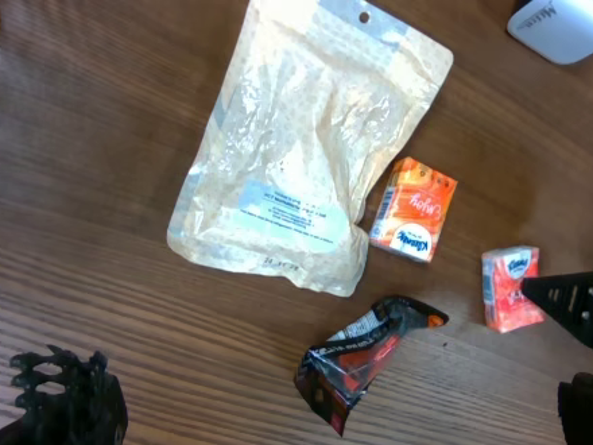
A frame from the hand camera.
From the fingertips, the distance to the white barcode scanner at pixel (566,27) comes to 419 mm.
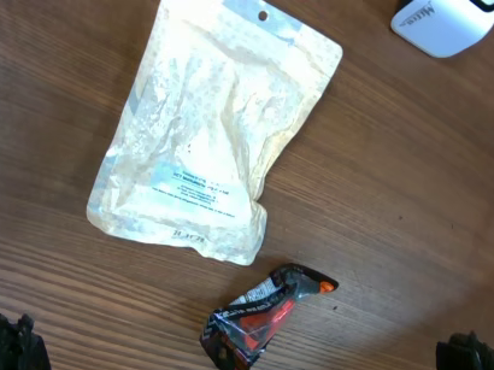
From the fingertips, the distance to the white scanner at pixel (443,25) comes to 420 mm.
